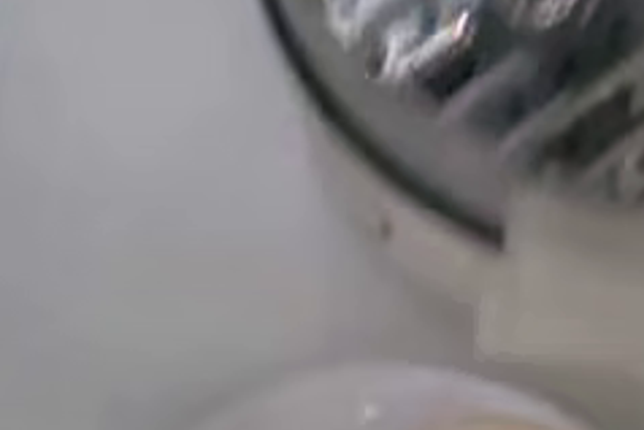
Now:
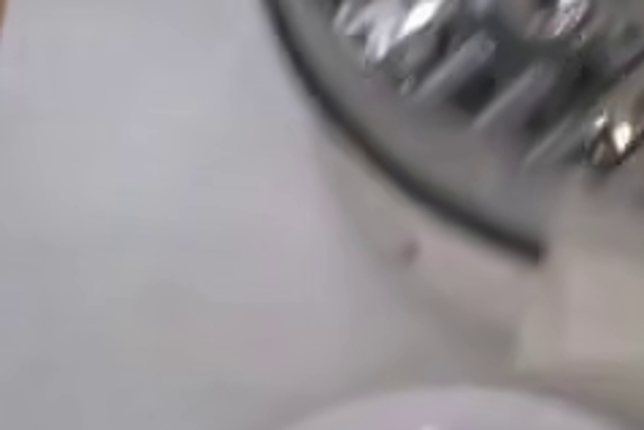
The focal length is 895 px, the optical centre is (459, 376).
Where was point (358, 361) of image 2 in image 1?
[330, 333]
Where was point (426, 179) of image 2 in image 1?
[396, 159]
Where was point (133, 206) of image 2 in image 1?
[118, 160]
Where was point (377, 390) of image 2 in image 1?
[346, 364]
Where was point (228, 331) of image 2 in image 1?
[203, 293]
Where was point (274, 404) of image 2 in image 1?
[242, 369]
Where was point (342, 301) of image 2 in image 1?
[319, 272]
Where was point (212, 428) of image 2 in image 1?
[178, 388]
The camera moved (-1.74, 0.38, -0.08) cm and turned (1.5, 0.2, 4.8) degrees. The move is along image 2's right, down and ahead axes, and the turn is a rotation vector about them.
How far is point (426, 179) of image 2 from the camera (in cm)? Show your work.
Match in image 1: (396, 159)
Lens distortion: small
With the camera's turn undone = (396, 159) rotated by (-1.5, -0.2, -4.8) degrees = (376, 190)
Shift in x = 376 - 426 = -50 px
Pixels from centre = 376 - 459 = -83 px
Depth = (focal length * move right - pixels from centre * move ahead) / shift = (895 * (-1.74) - (-83) * (-0.08)) / (-50) = (-1557.3 - 6.64) / (-50) = -1563.94 / (-50) = 31.3 cm
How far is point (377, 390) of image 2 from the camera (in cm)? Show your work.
Match in image 1: (346, 364)
Lens distortion: small
With the camera's turn undone = (346, 364) rotated by (-1.5, -0.2, -4.8) degrees = (343, 397)
Shift in x = 343 - 377 = -34 px
Pixels from centre = 343 - 459 = -116 px
Depth = (focal length * move right - pixels from centre * move ahead) / shift = (895 * (-1.74) - (-116) * (-0.08)) / (-34) = (-1557.3 - 9.28) / (-34) = -1566.58 / (-34) = 46.1 cm
